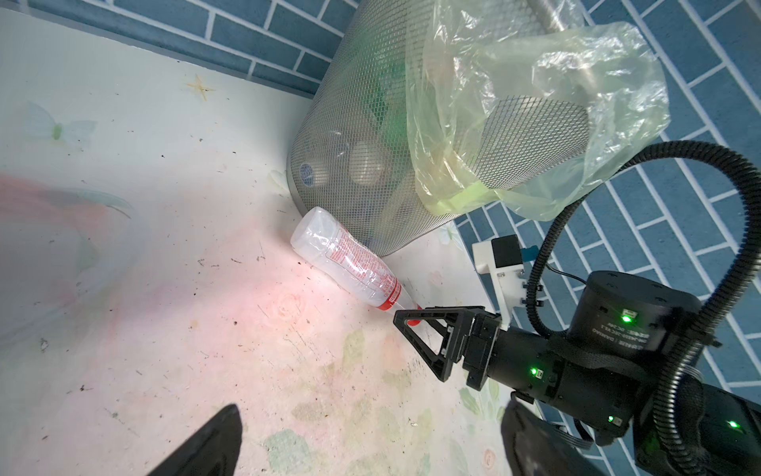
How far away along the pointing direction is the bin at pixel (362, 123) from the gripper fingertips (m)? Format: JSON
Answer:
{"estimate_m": 0.218}
